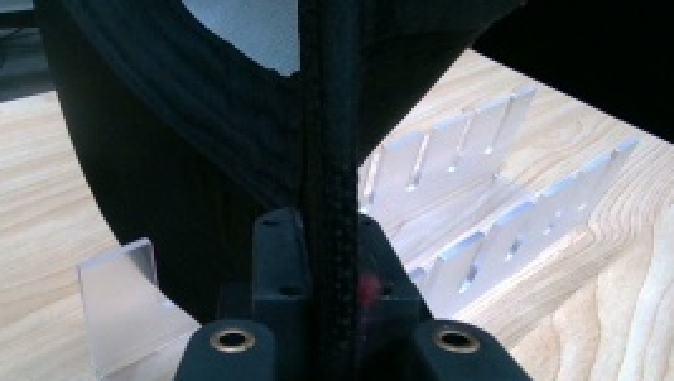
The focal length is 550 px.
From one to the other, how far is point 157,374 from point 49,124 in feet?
0.686

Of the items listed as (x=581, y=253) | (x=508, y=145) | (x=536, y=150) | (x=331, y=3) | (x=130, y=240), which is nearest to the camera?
(x=331, y=3)

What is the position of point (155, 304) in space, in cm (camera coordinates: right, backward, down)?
(-7.1, -20.4, 4.4)

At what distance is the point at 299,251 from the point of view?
92 mm

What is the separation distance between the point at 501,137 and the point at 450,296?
0.150 metres

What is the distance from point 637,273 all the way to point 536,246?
73 millimetres

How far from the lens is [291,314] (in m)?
0.077

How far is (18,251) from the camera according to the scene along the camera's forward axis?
9.88 inches

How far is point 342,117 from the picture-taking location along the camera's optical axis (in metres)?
0.069

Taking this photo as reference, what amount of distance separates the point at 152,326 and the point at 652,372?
24.0 centimetres

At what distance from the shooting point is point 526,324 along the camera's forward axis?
28.9cm

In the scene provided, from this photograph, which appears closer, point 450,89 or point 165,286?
point 165,286

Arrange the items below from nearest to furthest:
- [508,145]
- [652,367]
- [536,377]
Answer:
[536,377]
[652,367]
[508,145]

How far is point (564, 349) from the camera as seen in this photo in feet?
0.922

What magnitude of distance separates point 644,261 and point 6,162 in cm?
38.9

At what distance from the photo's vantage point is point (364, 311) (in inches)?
3.07

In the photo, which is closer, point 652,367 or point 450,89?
point 652,367

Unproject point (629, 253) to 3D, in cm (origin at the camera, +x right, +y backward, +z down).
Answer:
(17.6, -35.7, 3.9)

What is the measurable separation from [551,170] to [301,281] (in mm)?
374

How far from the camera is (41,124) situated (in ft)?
1.112

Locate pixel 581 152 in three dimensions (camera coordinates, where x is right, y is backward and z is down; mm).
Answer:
(186, -454, -28)

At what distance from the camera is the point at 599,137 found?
1.576 ft

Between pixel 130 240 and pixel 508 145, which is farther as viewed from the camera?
pixel 508 145
